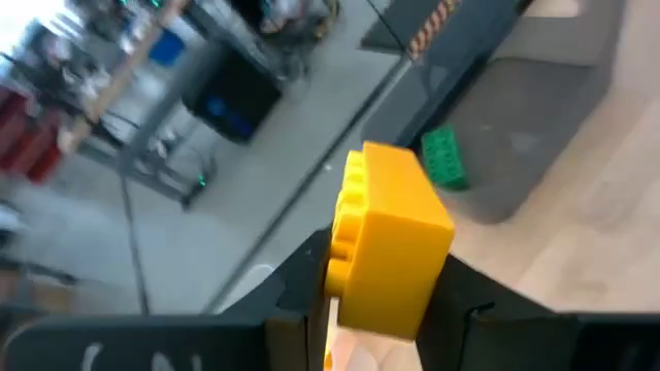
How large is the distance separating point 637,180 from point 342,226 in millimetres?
273

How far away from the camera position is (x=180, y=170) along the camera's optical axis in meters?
2.82

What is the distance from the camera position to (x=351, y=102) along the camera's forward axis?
1.98 metres

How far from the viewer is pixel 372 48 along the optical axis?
6.674 ft

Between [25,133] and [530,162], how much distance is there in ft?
14.85

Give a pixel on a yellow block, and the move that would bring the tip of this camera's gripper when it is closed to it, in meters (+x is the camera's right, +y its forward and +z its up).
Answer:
(387,242), offset (0.002, -0.037, 0.007)

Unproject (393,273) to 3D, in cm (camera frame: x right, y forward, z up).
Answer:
(1.4, 7.4, -1.9)

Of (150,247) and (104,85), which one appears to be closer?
(104,85)

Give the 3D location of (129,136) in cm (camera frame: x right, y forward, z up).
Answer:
(-158.2, 258.0, 40.7)

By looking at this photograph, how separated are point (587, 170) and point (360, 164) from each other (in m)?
0.25

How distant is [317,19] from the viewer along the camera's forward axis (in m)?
2.53

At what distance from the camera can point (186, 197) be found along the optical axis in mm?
2623

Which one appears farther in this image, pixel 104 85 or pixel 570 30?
pixel 104 85

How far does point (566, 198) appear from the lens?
0.26 meters

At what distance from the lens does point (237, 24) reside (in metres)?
2.52

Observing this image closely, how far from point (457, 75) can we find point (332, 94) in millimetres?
1829

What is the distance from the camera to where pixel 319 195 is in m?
1.77
